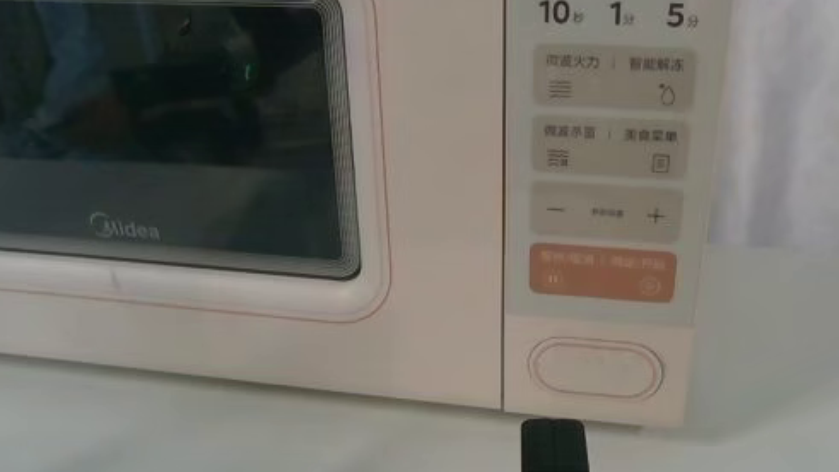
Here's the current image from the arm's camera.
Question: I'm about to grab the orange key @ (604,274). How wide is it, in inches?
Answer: 0.9

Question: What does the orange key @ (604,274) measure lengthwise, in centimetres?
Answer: 5.8

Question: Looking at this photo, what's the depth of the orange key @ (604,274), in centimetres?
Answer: 27.4

